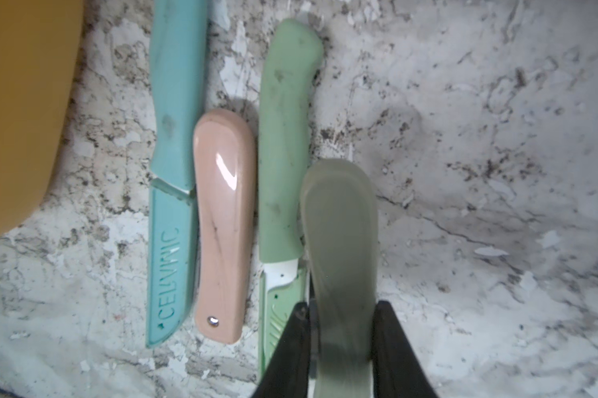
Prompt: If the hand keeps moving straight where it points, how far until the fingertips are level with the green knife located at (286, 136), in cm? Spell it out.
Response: three centimetres

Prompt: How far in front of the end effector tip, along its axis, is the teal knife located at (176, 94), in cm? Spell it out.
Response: three centimetres

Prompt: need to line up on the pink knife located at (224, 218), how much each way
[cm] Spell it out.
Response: four centimetres left and two centimetres up

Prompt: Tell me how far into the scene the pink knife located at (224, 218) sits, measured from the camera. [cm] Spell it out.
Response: eleven centimetres

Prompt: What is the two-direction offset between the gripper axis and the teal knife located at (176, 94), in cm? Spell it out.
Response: six centimetres left and seven centimetres up

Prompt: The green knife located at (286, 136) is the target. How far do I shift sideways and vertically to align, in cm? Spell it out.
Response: two centimetres left and five centimetres up

